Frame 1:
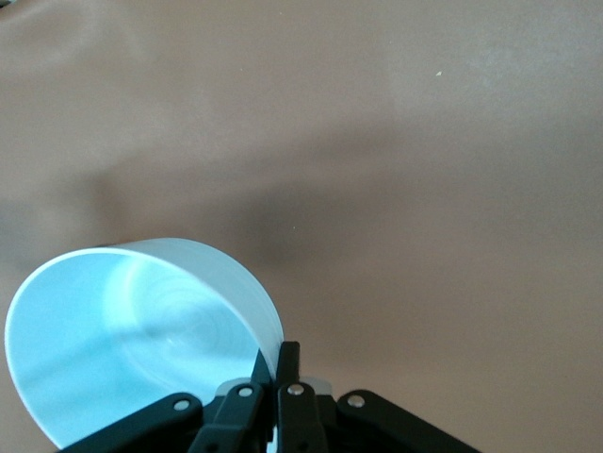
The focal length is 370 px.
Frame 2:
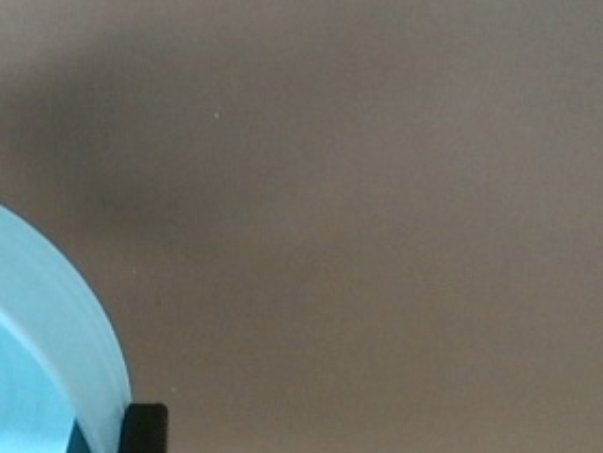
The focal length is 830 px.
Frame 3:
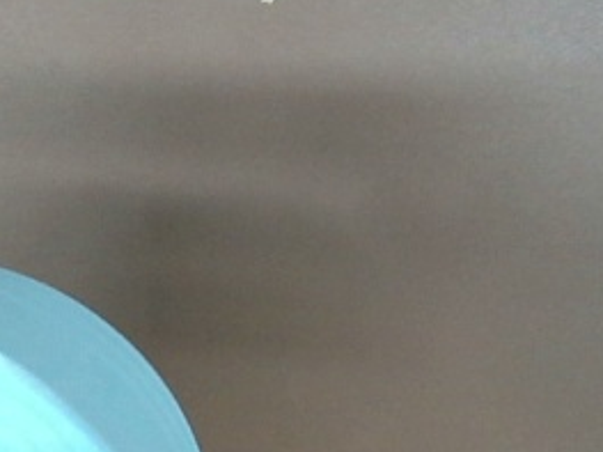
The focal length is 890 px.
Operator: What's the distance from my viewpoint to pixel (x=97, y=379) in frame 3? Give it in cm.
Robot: Around 14 cm
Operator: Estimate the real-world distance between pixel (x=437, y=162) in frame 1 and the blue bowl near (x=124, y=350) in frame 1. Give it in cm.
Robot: Around 32 cm
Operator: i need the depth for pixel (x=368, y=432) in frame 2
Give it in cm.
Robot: Around 50 cm
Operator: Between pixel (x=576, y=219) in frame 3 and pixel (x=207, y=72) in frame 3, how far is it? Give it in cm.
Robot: Around 16 cm
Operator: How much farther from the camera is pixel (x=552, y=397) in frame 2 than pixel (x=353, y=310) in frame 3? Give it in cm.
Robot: 9 cm
